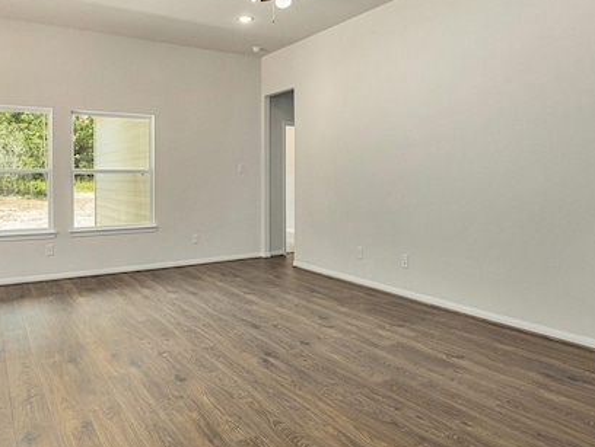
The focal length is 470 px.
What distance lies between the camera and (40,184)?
498 cm

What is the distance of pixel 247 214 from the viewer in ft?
21.8

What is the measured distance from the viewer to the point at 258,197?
265 inches

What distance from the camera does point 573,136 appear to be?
343cm

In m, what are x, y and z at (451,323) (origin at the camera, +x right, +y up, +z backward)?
(1.20, -0.78, -3.97)

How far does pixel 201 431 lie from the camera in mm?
2249

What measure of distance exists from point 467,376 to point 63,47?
5062 millimetres

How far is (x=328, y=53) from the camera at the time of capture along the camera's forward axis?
5.40 m

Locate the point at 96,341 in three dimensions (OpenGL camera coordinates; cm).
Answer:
(-146, -85, -333)

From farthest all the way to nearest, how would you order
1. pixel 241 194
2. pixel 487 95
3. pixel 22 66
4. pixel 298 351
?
pixel 241 194, pixel 22 66, pixel 487 95, pixel 298 351

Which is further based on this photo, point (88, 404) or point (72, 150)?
point (72, 150)

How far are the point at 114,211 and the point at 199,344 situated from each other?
287 centimetres

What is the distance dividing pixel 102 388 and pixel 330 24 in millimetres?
4352

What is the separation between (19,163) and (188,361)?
337cm

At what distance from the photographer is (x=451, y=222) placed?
4286 mm

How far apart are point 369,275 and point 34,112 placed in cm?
413

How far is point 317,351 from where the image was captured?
10.8 ft

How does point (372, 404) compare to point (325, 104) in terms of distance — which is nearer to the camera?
point (372, 404)

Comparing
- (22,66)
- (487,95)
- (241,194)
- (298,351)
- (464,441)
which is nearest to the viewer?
(464,441)

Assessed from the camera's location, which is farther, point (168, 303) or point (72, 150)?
point (72, 150)

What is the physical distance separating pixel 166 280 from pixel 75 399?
282 cm

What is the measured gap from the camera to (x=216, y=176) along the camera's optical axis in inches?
247

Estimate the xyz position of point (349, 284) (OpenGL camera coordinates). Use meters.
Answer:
(0.54, -0.65, -5.27)
